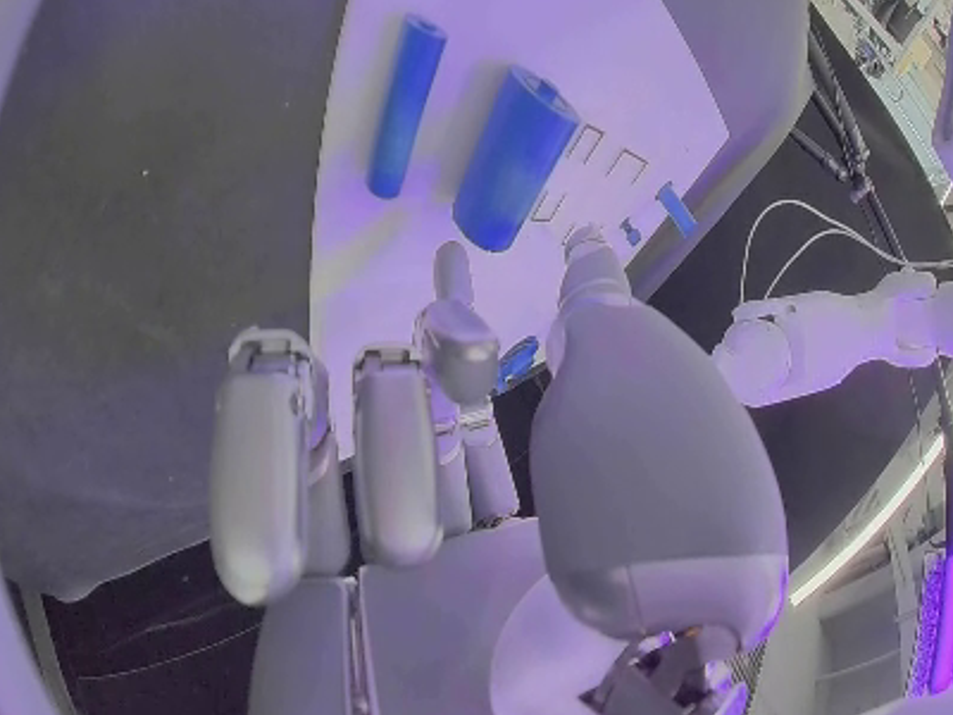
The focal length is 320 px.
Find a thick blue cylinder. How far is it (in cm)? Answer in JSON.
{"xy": [525, 132], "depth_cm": 11.0}
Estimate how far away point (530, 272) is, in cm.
26.1
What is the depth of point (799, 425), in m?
0.76
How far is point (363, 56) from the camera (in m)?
0.08
